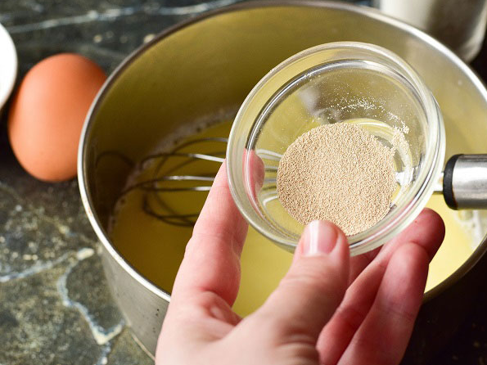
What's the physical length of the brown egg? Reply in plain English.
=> 0.05 m.
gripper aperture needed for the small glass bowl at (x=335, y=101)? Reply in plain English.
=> The small glass bowl at (x=335, y=101): about 0.08 m.
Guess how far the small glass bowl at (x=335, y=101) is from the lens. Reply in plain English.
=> 0.37 m from the camera.
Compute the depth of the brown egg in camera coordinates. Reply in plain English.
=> About 0.41 m.
